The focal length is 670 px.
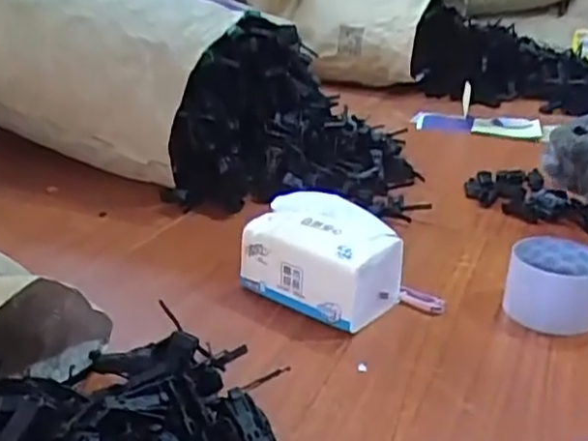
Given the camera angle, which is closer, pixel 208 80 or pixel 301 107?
pixel 208 80

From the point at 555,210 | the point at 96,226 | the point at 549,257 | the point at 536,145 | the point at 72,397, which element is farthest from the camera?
the point at 536,145

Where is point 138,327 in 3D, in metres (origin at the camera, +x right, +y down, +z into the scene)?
(-0.149, 0.102, 0.642)

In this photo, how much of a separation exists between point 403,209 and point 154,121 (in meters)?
0.325

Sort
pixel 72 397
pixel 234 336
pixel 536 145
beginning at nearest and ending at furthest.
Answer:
pixel 72 397 → pixel 234 336 → pixel 536 145

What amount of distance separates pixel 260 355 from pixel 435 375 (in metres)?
0.146

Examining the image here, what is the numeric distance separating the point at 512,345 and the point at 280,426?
9.15 inches

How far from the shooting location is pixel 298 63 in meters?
1.048

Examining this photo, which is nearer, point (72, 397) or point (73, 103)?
point (72, 397)

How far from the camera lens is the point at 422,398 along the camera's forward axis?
533 millimetres

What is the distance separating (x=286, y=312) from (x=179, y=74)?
330mm

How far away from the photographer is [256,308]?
638 mm

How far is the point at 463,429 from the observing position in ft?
1.648

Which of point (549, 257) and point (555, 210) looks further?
point (555, 210)

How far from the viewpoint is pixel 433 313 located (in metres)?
0.639

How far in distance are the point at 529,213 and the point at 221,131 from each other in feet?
1.289

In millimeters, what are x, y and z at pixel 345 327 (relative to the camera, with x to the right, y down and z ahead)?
(46, 95, 603)

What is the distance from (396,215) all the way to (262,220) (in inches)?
9.52

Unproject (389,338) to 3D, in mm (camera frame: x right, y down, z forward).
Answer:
(84, 104, 600)

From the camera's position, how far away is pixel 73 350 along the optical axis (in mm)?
528

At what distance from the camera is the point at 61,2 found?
918 mm

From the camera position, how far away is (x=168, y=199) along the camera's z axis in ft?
2.749

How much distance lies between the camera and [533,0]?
2.240 m
